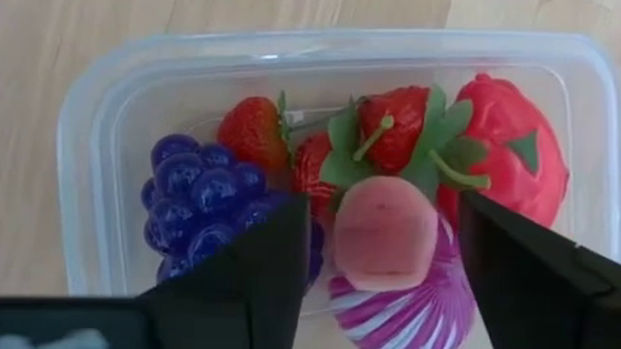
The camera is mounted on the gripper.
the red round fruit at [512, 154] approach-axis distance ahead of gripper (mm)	33
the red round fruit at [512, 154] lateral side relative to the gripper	right
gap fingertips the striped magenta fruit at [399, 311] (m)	0.04
